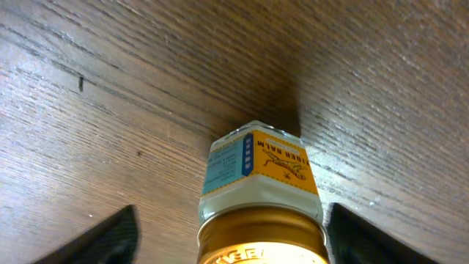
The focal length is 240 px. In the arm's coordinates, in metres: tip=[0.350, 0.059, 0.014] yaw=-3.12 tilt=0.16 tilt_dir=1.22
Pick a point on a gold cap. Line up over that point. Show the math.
Gold cap: at (262, 235)
Where the gripper would land: (236, 172)
Offset right in the picture ~ 0.010 m
Offset up in the picture ~ 0.027 m, after correcting for the viewing angle (in raw pixels, the point is below the landing spot)
Picture right, in the arm's axes = (cos(yaw), sin(yaw)) = (cos(-3.12), sin(-3.12)) = (-1.000, -0.022)
Picture up, in the arm's axes = (-sin(yaw), cos(yaw)) = (0.022, -1.000)
Move = offset right * picture right + offset up * picture up = 0.010 * (-1.000, -0.022) + 0.027 * (0.022, -1.000) = (-0.009, -0.027) m
Goal = tip + move = (0.350, 0.059) + (-0.009, -0.027) = (0.341, 0.032) m
Length of the move = sqrt((-0.009)**2 + (-0.027)**2) = 0.028 m
Already lined up (within 0.02 m)? 0.028 >= 0.02, so no
